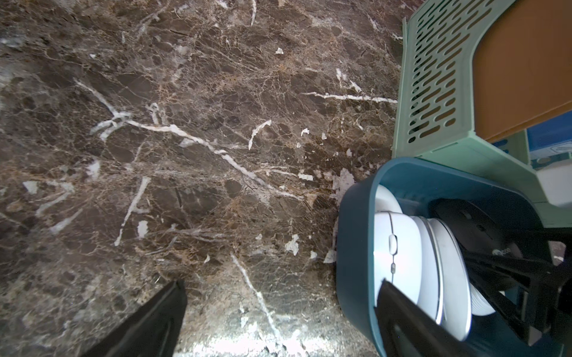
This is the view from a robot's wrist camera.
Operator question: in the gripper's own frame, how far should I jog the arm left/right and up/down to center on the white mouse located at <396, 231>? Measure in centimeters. Move 10.1 cm right and 2.8 cm down.
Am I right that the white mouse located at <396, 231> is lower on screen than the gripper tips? No.
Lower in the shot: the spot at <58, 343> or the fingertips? In the shot, the spot at <58, 343> appears lower than the fingertips.
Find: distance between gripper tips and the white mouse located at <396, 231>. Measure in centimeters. Distance is 12.7 cm.
